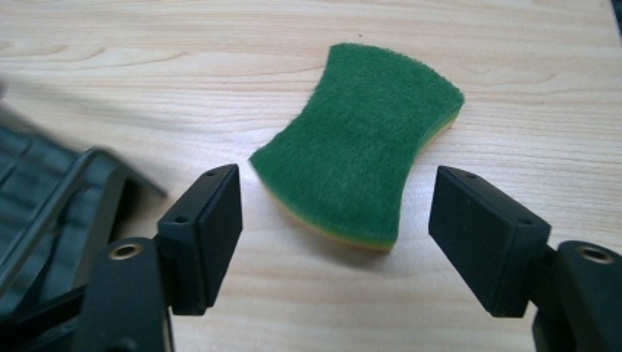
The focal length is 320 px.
the spot at (429, 254) camera depth	15.3 cm
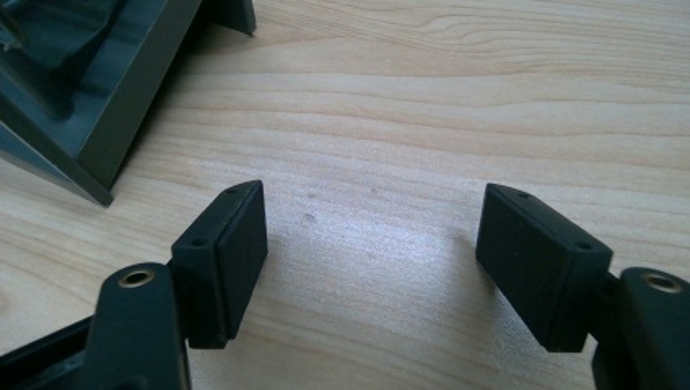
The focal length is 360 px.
the spot at (534, 231) camera depth	7.1 cm
